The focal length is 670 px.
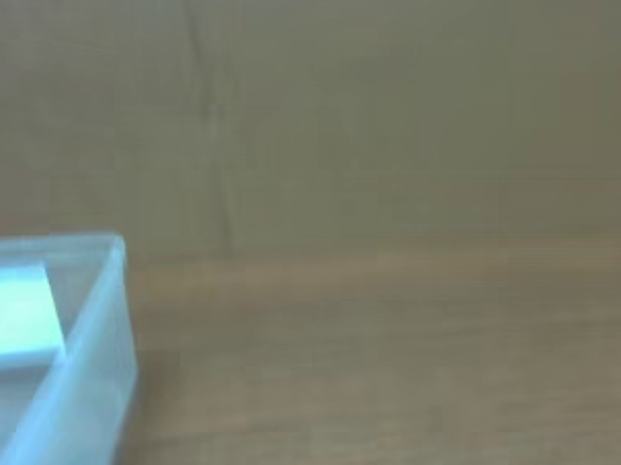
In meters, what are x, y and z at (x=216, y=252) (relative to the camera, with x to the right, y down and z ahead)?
(-0.088, 0.021, 0.645)

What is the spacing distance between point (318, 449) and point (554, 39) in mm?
395

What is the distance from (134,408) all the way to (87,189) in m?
0.259

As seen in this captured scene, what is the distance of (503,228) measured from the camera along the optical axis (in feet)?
2.038

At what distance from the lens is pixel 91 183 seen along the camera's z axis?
0.623 meters

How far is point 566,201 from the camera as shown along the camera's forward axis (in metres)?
0.609

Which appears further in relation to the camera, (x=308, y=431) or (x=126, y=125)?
(x=126, y=125)

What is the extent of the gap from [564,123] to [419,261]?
0.178 m

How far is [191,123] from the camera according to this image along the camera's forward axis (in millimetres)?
598

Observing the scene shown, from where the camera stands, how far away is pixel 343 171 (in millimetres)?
608

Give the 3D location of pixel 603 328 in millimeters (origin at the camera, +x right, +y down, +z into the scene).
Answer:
(210, 69, 454)

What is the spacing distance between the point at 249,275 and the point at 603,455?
0.348 m

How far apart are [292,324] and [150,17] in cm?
27.7

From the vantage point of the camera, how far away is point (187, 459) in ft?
1.254

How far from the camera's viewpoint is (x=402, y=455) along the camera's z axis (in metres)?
0.362

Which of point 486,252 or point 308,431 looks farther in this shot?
point 486,252

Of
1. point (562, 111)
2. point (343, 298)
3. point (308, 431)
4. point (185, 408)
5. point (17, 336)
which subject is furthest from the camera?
point (562, 111)

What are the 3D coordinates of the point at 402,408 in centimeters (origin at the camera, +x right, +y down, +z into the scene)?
(5.8, 10.9, 40.1)

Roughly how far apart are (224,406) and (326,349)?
0.087m

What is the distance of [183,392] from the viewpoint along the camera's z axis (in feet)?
1.466

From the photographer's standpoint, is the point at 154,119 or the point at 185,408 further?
the point at 154,119

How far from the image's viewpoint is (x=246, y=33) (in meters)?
0.568

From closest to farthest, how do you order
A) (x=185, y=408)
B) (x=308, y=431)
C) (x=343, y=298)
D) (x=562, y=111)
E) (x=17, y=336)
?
(x=308, y=431) < (x=185, y=408) < (x=17, y=336) < (x=343, y=298) < (x=562, y=111)
